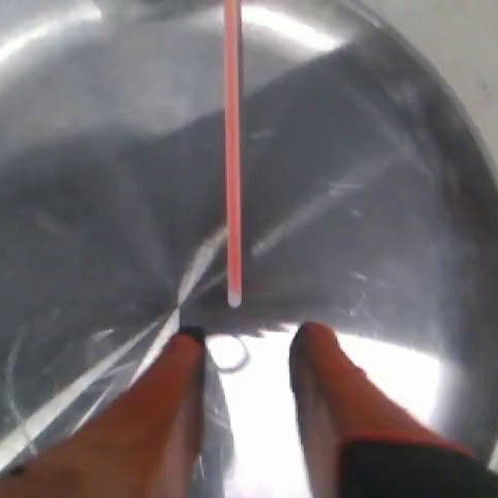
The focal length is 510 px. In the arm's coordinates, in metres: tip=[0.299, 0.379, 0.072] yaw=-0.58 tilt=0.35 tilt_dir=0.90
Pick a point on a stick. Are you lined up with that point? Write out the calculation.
Stick: at (233, 156)
Where the gripper would land: (243, 307)
Error right in the picture ≈ -0.004 m
Error up in the picture ≈ 0.057 m
Picture right, in the arm's axes = (cos(yaw), sin(yaw)) = (cos(-0.58), sin(-0.58)) = (0.836, -0.548)
Picture up, in the arm's axes = (-sin(yaw), cos(yaw)) = (0.548, 0.836)
Move = error right · picture right + error up · picture up = -0.004 · (0.836, -0.548) + 0.057 · (0.548, 0.836) = (0.028, 0.050) m
New position = tip + move = (0.299, 0.379) + (0.028, 0.050) = (0.327, 0.429) m
Distance to move = √(0.028² + 0.050²) = 0.057 m
Lined up (within 0.02 m)? 0.057 ≥ 0.02, so no
